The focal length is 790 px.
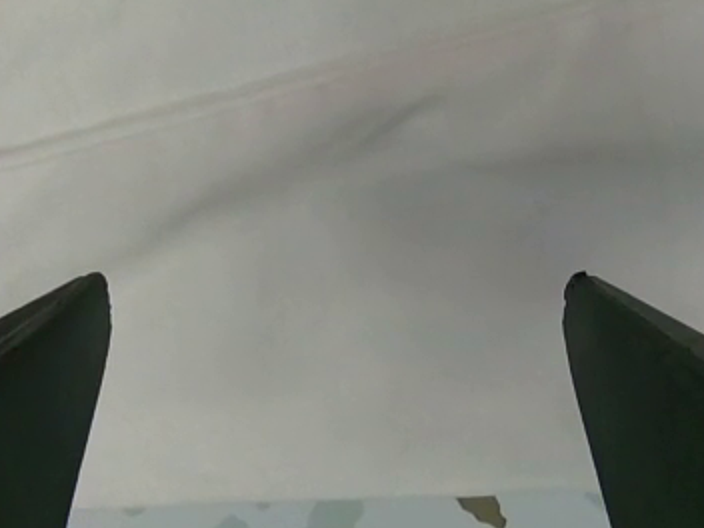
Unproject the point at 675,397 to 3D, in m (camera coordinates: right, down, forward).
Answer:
(0.041, 0.017, 0.102)

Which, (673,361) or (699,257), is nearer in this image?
(673,361)

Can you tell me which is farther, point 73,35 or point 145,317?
point 145,317

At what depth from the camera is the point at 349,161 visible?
8.07 inches

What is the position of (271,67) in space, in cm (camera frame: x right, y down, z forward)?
(-2.1, -5.1, 20.0)

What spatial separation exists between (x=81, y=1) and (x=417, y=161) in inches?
3.89

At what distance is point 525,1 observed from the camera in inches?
7.14

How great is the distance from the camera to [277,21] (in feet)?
0.64

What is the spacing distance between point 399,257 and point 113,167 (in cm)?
8.4

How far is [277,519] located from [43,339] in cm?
15.5

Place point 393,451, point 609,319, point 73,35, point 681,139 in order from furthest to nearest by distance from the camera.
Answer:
1. point 393,451
2. point 73,35
3. point 681,139
4. point 609,319

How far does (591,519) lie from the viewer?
0.23 meters

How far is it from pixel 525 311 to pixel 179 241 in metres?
0.10

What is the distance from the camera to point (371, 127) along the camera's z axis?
0.20 metres

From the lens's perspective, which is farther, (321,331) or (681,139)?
(321,331)

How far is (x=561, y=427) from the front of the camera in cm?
22.1

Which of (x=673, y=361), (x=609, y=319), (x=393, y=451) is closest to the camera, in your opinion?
(x=673, y=361)

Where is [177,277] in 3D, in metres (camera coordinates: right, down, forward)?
(-0.051, 0.003, 0.228)

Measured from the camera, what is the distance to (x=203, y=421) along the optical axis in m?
0.24

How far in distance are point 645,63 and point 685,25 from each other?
1.2cm

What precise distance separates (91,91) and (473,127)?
10.4 centimetres

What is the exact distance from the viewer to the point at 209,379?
0.24m

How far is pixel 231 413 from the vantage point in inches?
9.52
